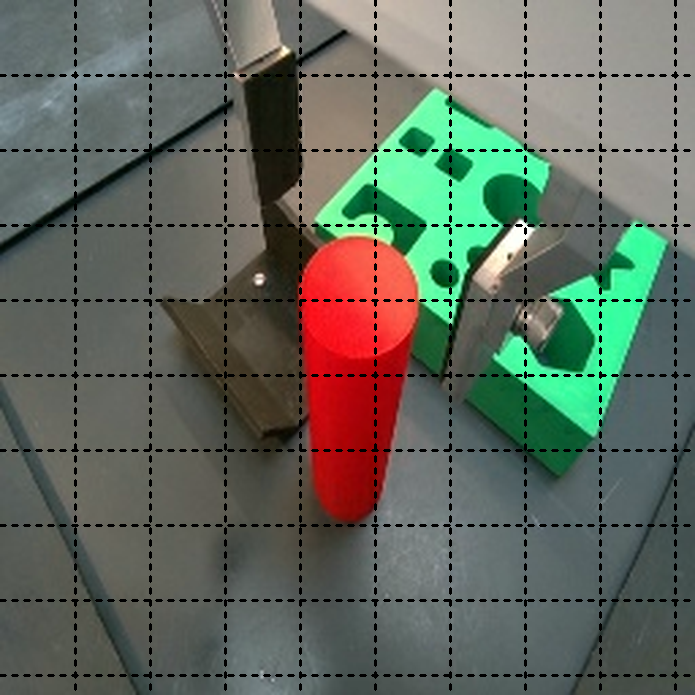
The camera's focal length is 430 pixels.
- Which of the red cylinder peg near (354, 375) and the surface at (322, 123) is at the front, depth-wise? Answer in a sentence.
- Between the red cylinder peg near (354, 375) and the surface at (322, 123), the lens is nearest to the red cylinder peg near (354, 375).
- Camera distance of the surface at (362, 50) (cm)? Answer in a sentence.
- The camera's distance to the surface at (362, 50) comes out to 54.5 centimeters.
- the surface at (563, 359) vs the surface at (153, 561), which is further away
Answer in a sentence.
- Comparing the surface at (563, 359) with the surface at (153, 561), the object at greater depth is the surface at (563, 359).
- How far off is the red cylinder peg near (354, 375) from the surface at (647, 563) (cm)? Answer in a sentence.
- The segment joining the surface at (647, 563) and the red cylinder peg near (354, 375) has a length of 22.7 centimeters.
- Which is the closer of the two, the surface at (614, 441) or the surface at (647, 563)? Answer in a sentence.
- Between the surface at (614, 441) and the surface at (647, 563), the one closer to the camera is the surface at (647, 563).
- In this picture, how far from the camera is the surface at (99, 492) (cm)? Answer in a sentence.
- The range from the camera to the surface at (99, 492) is 29.0 centimeters.
